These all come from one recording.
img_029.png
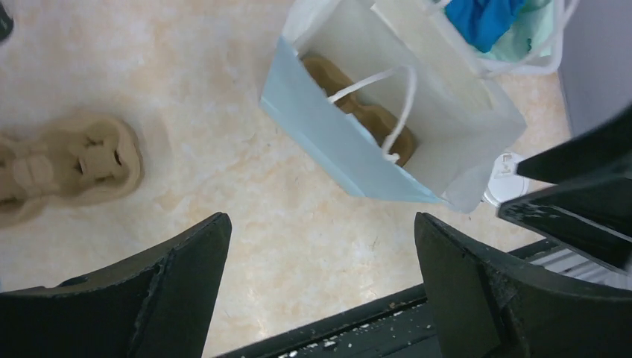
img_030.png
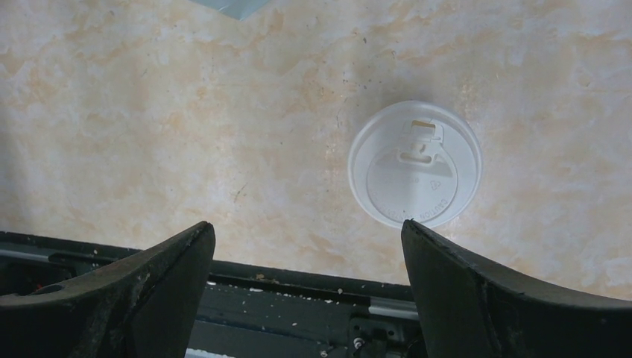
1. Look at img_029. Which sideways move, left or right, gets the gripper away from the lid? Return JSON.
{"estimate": "left"}
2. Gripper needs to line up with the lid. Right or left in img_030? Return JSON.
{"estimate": "right"}
